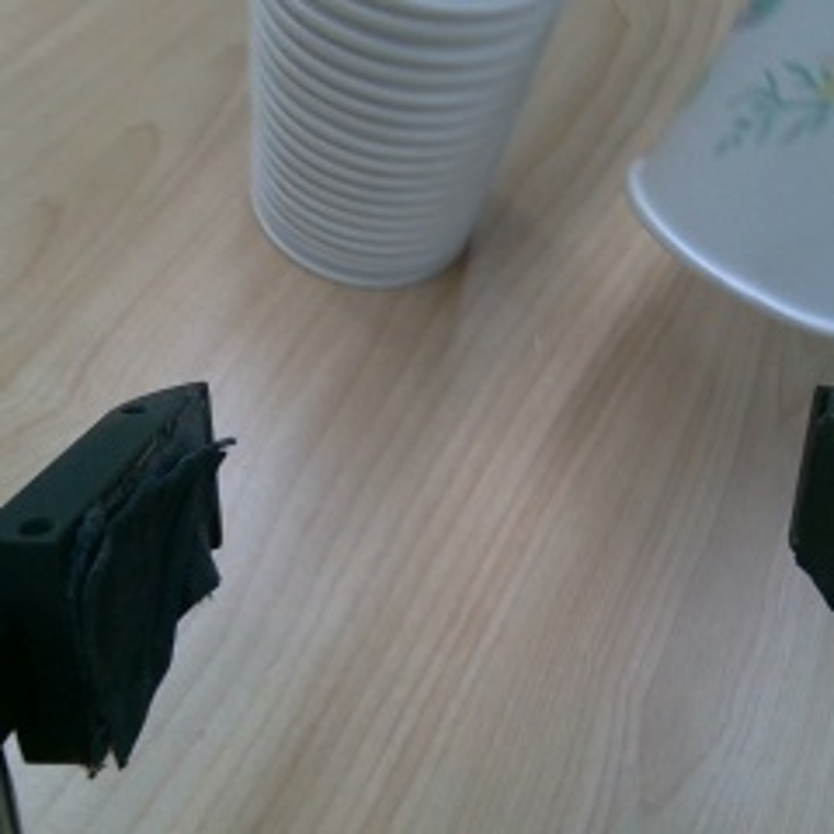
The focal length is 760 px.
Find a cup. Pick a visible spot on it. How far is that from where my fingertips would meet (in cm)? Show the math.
Where the fingertips would meet: at (499, 460), depth ≈ 11.2 cm
Cup: at (390, 81), depth ≈ 16.2 cm
Ahead = object depth − fingertip depth = 16.2 − 11.2 = 5.0 cm
Right of the fingertips ≈ -1.9 cm
Down from the fingertips ≈ -7.9 cm
Straight-line distance = √(ahead² + right² + down²) = √(5.0² + (-1.9)² + (-7.9)²) = 9.5 cm
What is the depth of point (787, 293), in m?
0.152
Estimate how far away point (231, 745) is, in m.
0.166
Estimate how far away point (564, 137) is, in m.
0.276
